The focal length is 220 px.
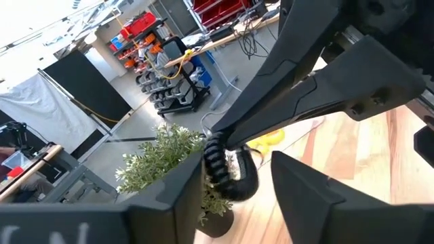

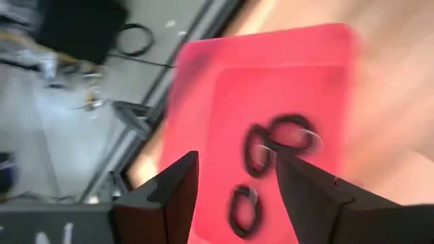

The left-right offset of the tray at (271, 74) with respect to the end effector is 0.053 m right.
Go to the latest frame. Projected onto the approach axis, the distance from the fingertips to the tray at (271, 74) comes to 0.175 m.
